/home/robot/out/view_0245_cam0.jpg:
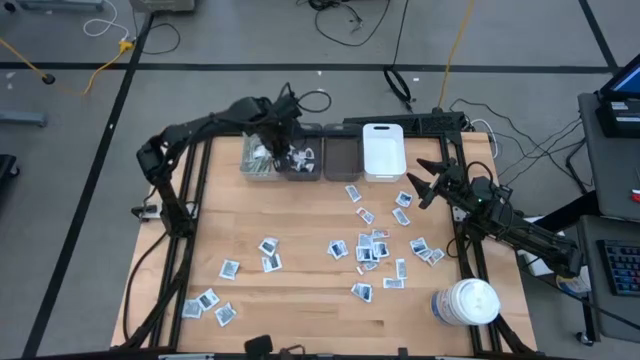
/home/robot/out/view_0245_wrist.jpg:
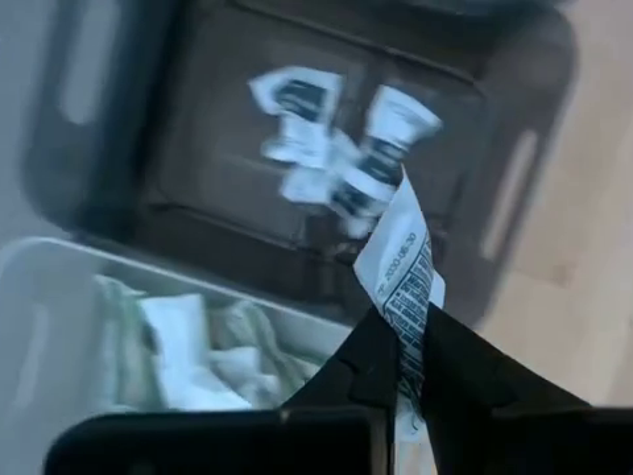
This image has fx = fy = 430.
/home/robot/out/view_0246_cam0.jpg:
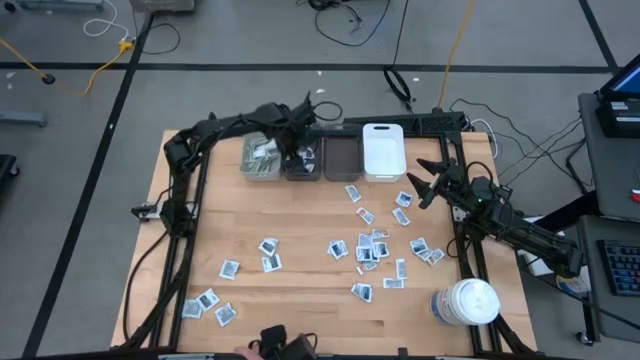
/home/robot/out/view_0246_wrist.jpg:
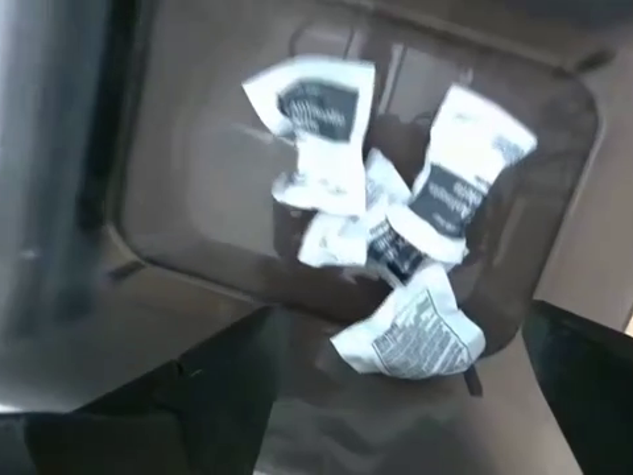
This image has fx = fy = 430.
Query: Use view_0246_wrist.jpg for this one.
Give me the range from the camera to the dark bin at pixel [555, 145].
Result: Approximately 5.8 inches.
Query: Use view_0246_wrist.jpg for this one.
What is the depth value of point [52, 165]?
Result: Roughly 5.8 inches from the viewpoint.
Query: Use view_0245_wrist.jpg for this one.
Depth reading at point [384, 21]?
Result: Roughly 8.8 inches from the viewpoint.
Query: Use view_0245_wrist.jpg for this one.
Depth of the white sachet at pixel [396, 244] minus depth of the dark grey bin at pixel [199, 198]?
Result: Just about -6.1 inches.
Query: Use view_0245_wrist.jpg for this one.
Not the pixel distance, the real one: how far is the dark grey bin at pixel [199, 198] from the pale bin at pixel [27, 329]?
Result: Looks like 4.0 inches.
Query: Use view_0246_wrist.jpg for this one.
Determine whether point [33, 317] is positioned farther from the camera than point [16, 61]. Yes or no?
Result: Yes
